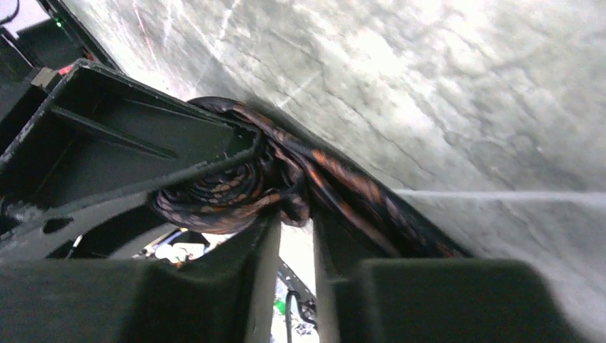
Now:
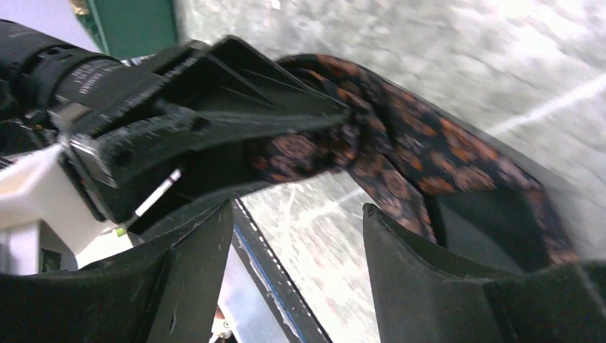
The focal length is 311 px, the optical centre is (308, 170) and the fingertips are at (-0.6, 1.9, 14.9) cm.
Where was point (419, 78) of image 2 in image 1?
[300, 106]
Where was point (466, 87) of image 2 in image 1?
[349, 135]
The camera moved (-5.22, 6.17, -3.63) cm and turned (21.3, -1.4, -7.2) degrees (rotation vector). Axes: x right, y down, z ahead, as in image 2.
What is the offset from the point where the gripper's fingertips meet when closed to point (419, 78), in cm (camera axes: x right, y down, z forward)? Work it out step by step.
Same point in image 1: (300, 106)
Lens distortion: small
Without the rotation = (300, 106) rotated by (-21.3, 1.4, 7.2) degrees = (308, 223)
Shift in y = 223 - 78 = 145 px
Pixels from centre = 223 - 170 = 53 px
Depth = (focal length * move down - pixels from centre * move ahead) / shift = (311 * 6.17 - 53 * (-3.63)) / 145 = (1918.87 - (-192.39)) / 145 = 2111.26 / 145 = 14.6 cm
Right of the camera = (x - centre x) * depth / focal length = (419 - 308) * 14.6 / 311 = 5.2 cm
Down from the camera = (y - centre y) * depth / focal length = (78 - 170) * 14.6 / 311 = -4.3 cm
From the fingertips = (right, down, depth) - fingertips = (5.2, -4.3, 14.6) - (-0.6, 1.9, 14.9) = (5.8, -6.2, -0.3) cm
Between the fingers? no
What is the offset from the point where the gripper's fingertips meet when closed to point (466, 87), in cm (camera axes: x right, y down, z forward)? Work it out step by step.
Same point in image 1: (349, 135)
Lens distortion: small
Without the rotation = (349, 135) rotated by (-21.3, 1.4, 7.2) degrees = (355, 259)
Shift in y = 259 - 87 = 172 px
Pixels from centre = 259 - 170 = 89 px
Depth = (focal length * move down - pixels from centre * move ahead) / shift = (311 * 6.17 - 89 * (-3.63)) / 172 = (1918.87 - (-323.07)) / 172 = 2241.94 / 172 = 13.0 cm
Right of the camera = (x - centre x) * depth / focal length = (466 - 308) * 13.0 / 311 = 6.6 cm
Down from the camera = (y - centre y) * depth / focal length = (87 - 170) * 13.0 / 311 = -3.5 cm
From the fingertips = (right, down, depth) - fingertips = (6.6, -3.5, 13.0) - (-0.6, 1.9, 14.9) = (7.2, -5.4, -1.9) cm
Between the fingers? no
